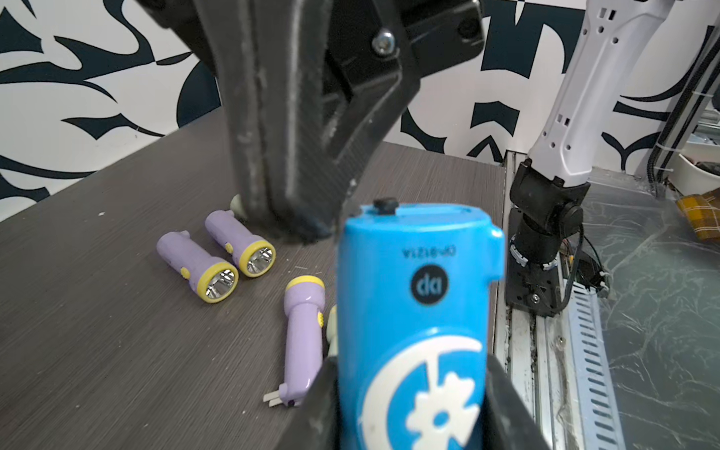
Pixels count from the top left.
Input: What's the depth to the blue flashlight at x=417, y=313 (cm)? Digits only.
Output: 6.9
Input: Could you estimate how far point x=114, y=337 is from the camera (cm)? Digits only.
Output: 42.4
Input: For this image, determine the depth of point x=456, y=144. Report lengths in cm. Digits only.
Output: 77.5
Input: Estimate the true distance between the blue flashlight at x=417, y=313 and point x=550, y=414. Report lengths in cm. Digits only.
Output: 36.6
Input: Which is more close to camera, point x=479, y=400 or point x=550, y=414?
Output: point x=479, y=400
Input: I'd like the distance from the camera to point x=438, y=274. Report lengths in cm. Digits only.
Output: 6.8
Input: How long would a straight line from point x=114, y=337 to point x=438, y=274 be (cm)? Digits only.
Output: 46.4
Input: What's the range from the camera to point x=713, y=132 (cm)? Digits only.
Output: 70.9
